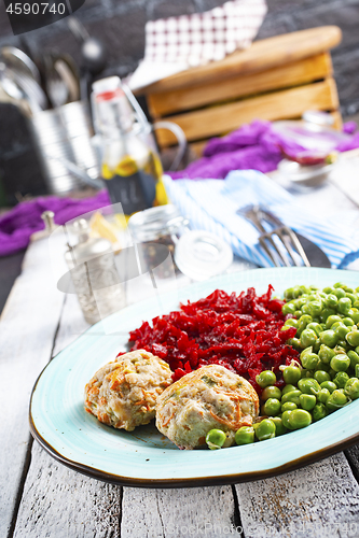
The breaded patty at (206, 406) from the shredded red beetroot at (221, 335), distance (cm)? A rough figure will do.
8 cm.
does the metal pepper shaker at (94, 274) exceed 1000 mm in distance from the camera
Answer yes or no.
No.
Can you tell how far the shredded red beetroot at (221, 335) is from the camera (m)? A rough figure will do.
0.57 m.
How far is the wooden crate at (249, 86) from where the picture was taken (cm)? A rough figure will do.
113 cm.
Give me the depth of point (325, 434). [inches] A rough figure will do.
18 in.
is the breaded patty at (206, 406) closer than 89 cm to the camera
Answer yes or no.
Yes.
